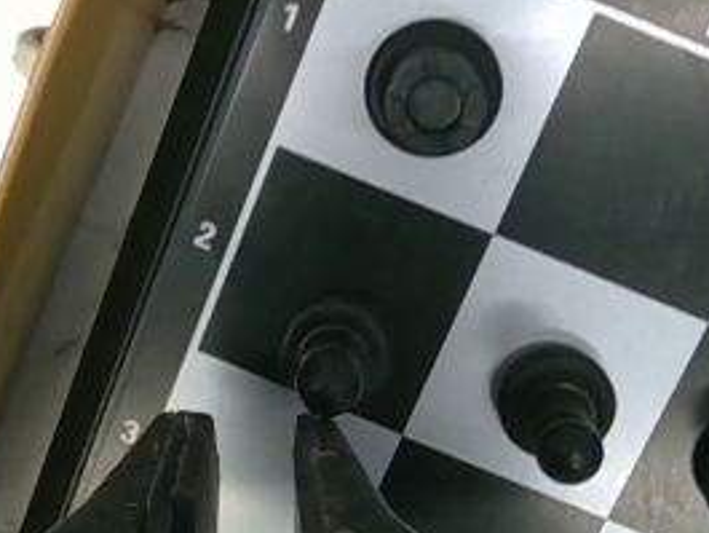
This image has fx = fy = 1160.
- camera depth of the point at [469, 491]: 16.7 cm
- the point at [536, 328] to the point at [108, 156] dist: 6.8 cm
- camera-to-point at [464, 103] distance: 14.7 cm
- est. distance the point at [381, 226] to the point at [464, 103]: 2.2 cm
- depth at the point at [108, 156]: 17.4 cm
- depth of the point at [536, 328]: 16.1 cm
- the point at [20, 261] observed depth: 14.9 cm
- measured depth of the point at [276, 172]: 15.8 cm
